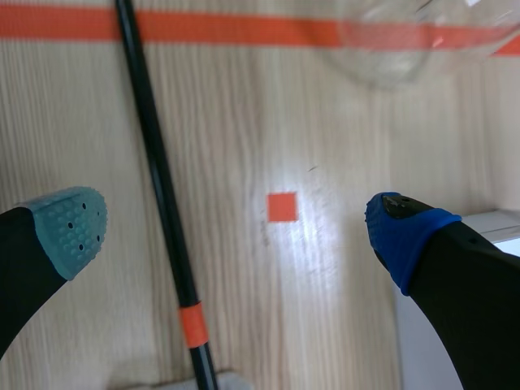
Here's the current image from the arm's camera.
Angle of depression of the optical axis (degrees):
76°
